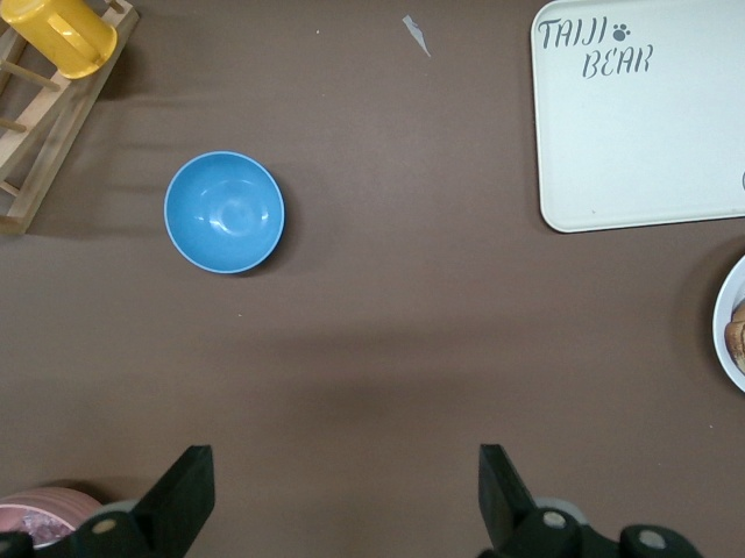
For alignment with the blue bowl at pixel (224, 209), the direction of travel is left.
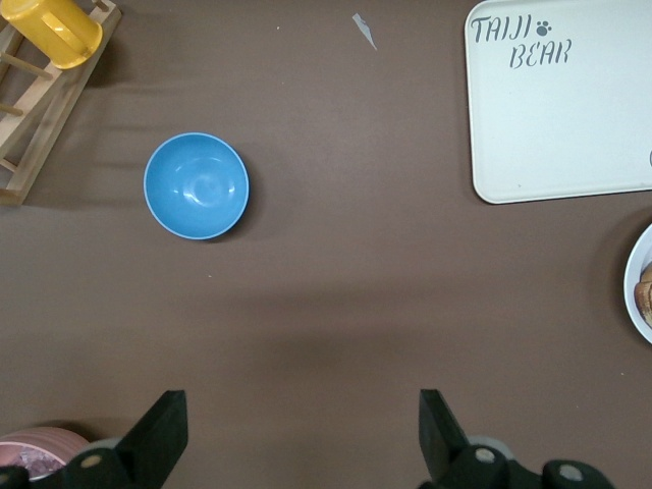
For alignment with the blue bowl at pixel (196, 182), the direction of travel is left.
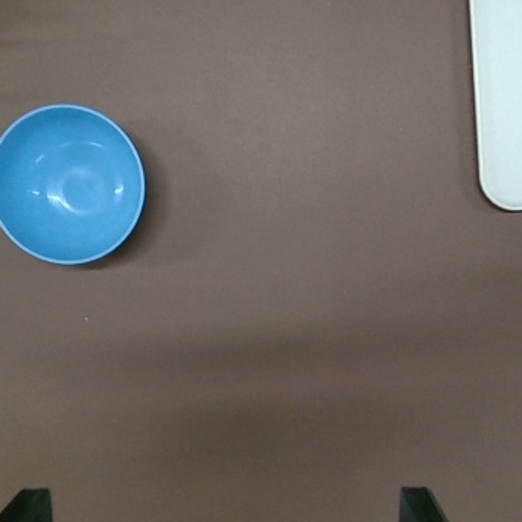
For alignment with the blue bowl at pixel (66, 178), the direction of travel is left.
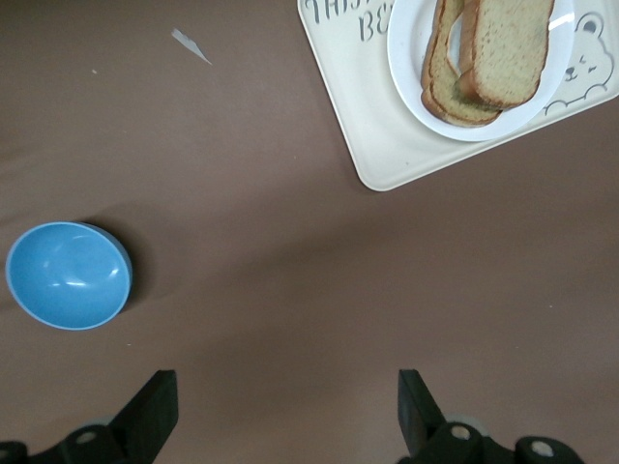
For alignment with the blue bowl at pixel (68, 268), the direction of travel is left.
